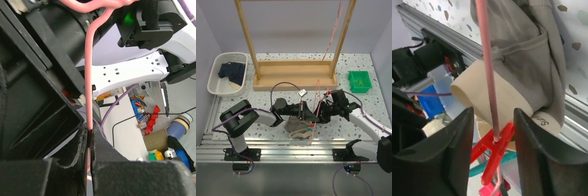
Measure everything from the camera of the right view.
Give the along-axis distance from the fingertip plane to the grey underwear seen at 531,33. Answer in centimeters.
Around 9.3 centimeters to go.
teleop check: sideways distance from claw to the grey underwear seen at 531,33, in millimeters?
Probably 38 millimeters right.
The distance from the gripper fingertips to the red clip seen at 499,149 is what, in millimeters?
30 millimeters.
